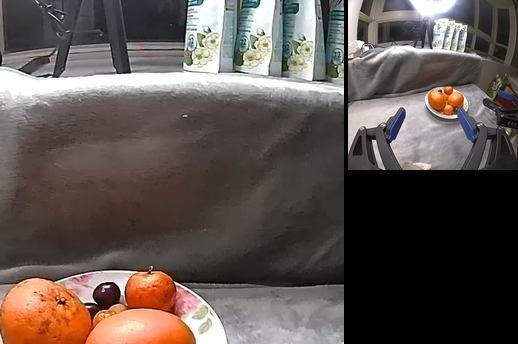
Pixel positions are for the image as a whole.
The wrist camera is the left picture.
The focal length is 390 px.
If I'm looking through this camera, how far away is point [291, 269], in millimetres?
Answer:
~370 millimetres
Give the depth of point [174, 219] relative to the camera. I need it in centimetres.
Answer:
~36.3 centimetres
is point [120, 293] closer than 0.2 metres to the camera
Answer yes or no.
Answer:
no
